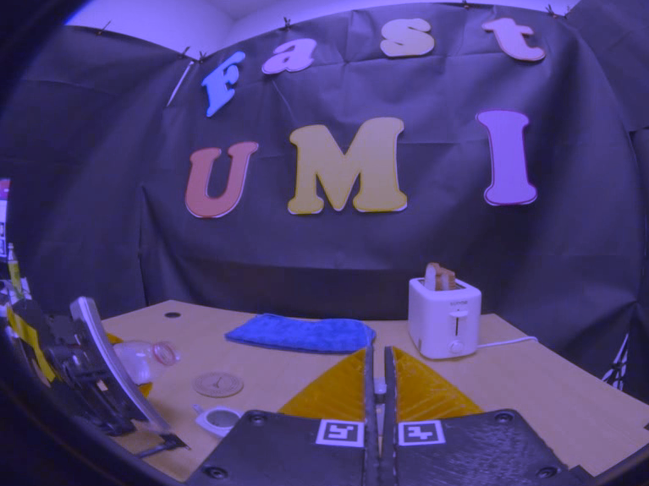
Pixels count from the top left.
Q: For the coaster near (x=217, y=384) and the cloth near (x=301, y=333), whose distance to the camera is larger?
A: cloth
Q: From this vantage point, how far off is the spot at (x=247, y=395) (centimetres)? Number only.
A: 38.4
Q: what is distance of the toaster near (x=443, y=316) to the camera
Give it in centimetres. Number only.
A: 44.6
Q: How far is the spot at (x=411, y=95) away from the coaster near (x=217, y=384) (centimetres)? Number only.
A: 96.8
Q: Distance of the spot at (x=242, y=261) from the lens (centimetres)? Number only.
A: 84.8
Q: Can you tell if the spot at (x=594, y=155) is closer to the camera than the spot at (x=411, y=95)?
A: Yes
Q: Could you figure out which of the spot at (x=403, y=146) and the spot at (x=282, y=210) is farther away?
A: spot at (x=282, y=210)
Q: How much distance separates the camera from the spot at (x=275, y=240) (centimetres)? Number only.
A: 81.4
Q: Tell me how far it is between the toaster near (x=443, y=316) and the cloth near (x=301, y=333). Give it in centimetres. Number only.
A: 34.2
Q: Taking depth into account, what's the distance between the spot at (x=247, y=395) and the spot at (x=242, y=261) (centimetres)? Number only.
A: 52.7
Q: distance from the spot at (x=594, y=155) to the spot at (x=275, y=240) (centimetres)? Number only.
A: 97.0
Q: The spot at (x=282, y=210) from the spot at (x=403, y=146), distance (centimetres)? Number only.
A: 41.1
